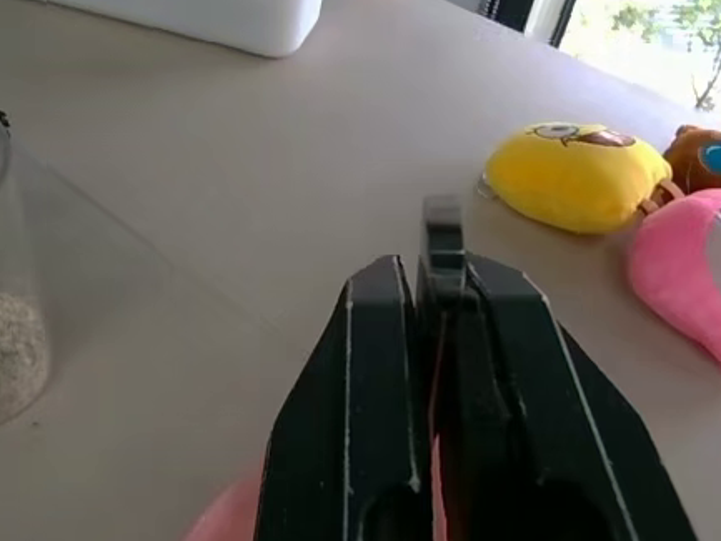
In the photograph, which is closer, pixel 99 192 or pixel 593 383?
pixel 593 383

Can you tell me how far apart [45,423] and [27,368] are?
0.025 metres

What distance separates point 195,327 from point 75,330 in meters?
0.052

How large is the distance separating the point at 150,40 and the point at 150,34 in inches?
0.43

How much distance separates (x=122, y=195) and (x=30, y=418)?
15.3 centimetres

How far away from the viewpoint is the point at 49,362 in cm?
27.8

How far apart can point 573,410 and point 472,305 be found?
18 millimetres

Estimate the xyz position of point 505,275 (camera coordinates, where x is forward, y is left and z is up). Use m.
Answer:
(0.082, -0.018, -0.001)

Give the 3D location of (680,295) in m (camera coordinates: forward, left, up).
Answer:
(0.328, -0.159, -0.012)

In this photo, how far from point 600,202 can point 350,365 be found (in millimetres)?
324

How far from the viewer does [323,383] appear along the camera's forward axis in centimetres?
6.7

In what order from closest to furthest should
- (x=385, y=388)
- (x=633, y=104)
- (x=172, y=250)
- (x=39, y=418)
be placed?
(x=385, y=388) → (x=39, y=418) → (x=172, y=250) → (x=633, y=104)

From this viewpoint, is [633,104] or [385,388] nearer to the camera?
[385,388]

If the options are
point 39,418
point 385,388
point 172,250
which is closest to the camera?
point 385,388

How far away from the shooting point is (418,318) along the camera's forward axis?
79 millimetres

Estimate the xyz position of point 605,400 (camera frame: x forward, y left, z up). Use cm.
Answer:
(6.5, -2.4, -1.3)

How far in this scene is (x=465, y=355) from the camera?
7.0 cm

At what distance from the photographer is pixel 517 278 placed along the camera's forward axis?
0.081 m

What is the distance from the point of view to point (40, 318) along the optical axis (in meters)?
0.291

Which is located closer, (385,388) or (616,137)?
(385,388)

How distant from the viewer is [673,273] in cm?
32.6

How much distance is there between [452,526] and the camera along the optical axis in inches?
2.68

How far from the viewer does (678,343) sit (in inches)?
13.52
